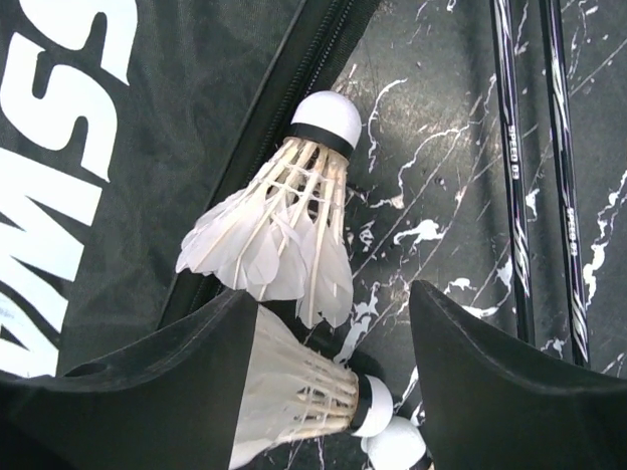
quick check: the bag at (107,97) left or right of the tool tip left
Which way to the shuttlecock at (263,241) from the tool tip, left or right? left
In the approach direction, what's the distance between the fingertips and the shuttlecock at (263,241)? (Unit: millimeters) 12
